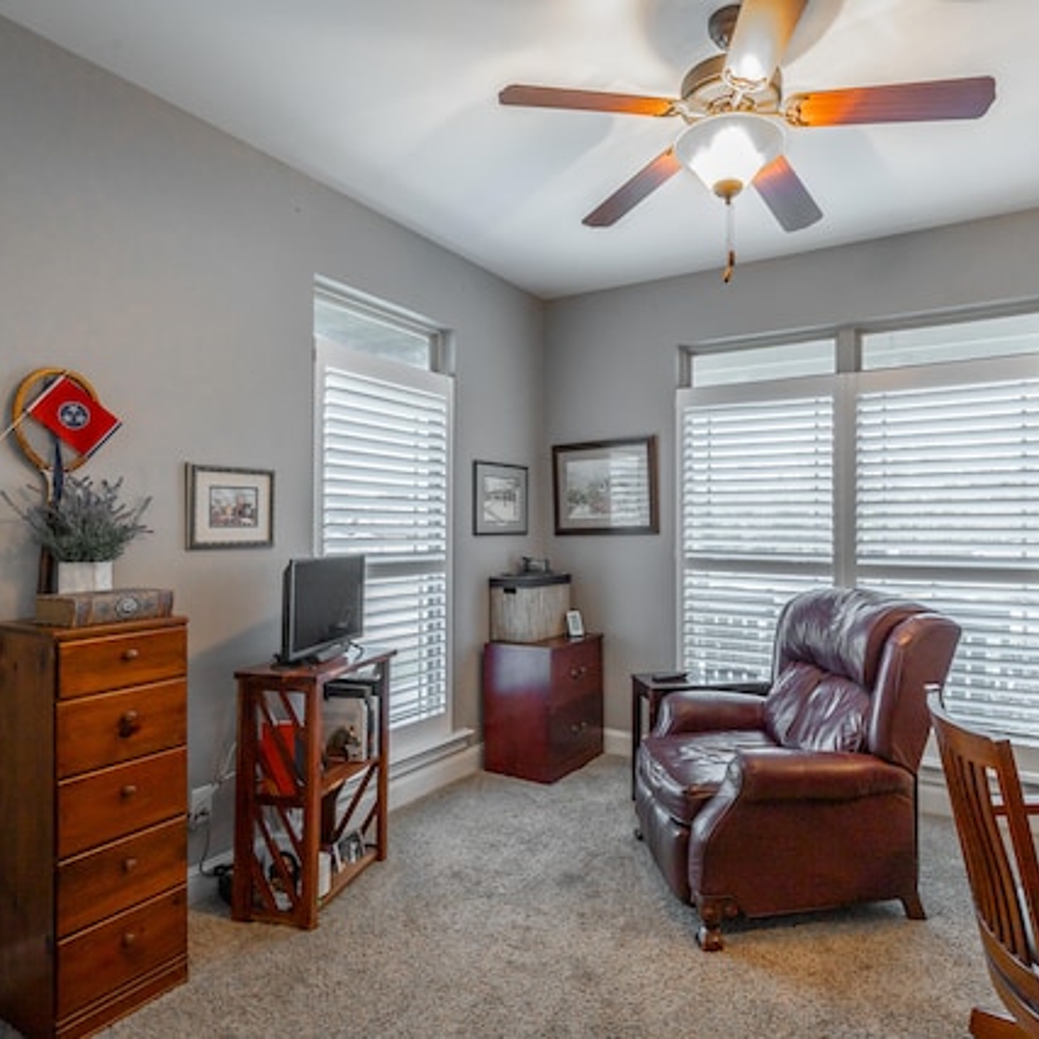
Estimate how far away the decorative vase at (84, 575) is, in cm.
210.4
